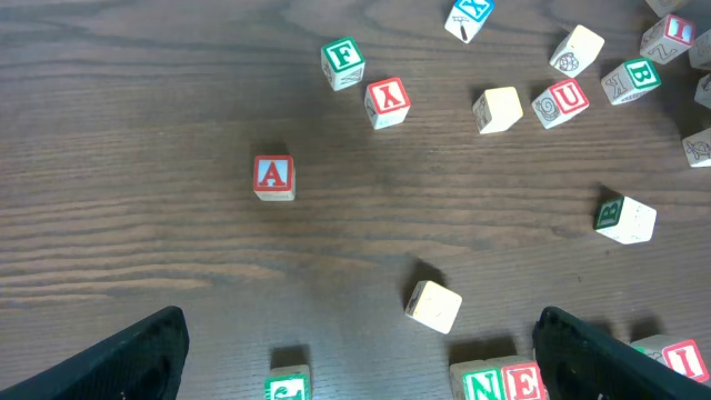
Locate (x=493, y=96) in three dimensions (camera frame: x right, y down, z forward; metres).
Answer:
(0.121, -0.093, 0.319)

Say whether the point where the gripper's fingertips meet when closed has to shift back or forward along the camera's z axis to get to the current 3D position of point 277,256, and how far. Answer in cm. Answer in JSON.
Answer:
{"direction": "forward", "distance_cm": 20.5}

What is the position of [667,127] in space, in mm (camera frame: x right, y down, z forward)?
(315, -74, 363)

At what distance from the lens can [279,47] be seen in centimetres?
34.7

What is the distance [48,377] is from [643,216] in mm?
384

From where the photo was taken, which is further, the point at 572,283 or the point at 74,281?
the point at 572,283

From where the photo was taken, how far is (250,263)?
29.7cm

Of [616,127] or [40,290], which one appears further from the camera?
[616,127]

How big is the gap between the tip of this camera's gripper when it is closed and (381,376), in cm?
21.8

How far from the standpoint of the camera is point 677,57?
38.6 cm

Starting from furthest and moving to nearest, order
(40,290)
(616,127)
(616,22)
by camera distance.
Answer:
(616,22)
(616,127)
(40,290)

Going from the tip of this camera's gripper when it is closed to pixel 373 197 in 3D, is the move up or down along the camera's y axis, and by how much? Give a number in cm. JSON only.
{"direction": "up", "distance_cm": 3.6}

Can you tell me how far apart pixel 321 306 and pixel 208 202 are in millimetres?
129

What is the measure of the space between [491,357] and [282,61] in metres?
0.323

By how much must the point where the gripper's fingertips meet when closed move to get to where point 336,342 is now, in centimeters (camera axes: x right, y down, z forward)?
(-1.7, 8.0, 19.3)

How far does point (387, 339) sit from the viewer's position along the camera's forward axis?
0.292 metres

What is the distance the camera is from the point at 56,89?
319 millimetres

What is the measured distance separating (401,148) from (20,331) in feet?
1.103

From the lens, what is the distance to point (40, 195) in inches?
11.65

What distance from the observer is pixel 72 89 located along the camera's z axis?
1.050ft

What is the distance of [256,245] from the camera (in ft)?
0.988

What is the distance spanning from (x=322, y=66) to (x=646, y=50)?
33.9 cm

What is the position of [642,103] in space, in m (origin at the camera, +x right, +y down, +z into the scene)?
(0.293, -0.099, 0.367)

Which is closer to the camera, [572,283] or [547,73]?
[572,283]

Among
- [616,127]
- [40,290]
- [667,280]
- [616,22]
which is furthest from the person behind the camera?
[616,22]

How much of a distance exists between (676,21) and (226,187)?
0.466 m

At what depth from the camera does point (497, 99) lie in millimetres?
319
